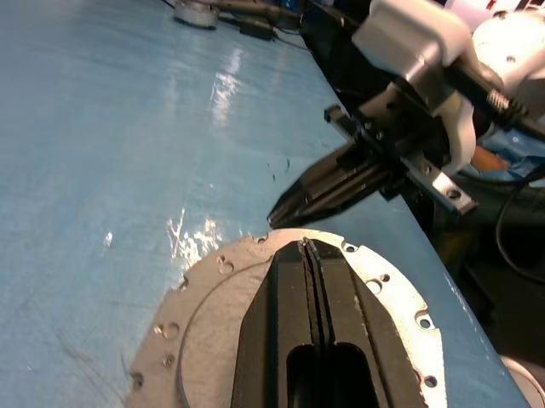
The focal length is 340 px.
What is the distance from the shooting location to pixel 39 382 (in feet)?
0.415

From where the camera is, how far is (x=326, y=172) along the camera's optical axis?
19.8 cm

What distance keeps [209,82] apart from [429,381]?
0.403 meters

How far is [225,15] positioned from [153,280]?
0.700 m

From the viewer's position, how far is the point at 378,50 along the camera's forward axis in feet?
0.465

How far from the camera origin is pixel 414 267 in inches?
9.29

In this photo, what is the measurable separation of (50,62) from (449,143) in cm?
39.0

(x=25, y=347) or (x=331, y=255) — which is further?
(x=25, y=347)

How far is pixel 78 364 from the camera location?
13.4 cm

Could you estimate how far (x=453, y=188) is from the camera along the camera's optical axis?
164 mm

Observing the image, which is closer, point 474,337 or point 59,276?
point 59,276

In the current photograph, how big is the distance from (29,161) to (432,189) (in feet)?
0.820

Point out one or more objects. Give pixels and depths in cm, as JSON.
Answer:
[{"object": "lid", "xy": [214, 297], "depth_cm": 12.2}]

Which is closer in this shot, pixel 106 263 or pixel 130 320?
pixel 130 320

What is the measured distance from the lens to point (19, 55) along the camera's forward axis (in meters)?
0.340

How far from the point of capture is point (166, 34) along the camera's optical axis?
537 millimetres

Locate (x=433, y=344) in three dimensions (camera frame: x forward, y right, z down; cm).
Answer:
(10.7, 5.1, 4.4)

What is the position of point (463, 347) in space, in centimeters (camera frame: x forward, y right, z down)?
(19.3, 11.1, 8.1)
